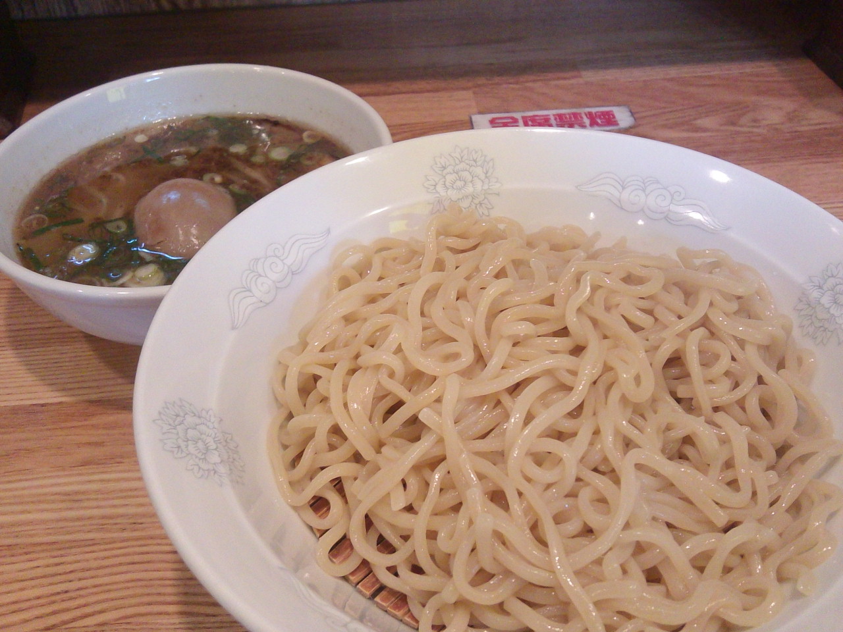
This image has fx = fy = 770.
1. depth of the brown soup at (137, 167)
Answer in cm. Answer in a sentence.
In this image, the depth of the brown soup at (137, 167) is roughly 33.2 centimetres.
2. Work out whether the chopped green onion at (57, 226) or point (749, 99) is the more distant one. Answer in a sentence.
Given the chopped green onion at (57, 226) and point (749, 99), the farther one from the lens is point (749, 99).
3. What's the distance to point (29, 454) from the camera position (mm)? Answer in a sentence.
Point (29, 454) lies at roughly 269 millimetres from the camera.
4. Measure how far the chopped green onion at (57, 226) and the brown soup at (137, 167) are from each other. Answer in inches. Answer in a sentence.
Taking depth into account, the chopped green onion at (57, 226) and the brown soup at (137, 167) are 1.8 inches apart.
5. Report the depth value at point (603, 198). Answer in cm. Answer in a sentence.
The camera is separated from point (603, 198) by 27.9 centimetres.
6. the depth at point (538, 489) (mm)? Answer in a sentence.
Point (538, 489) appears at a camera distance of 220 millimetres.
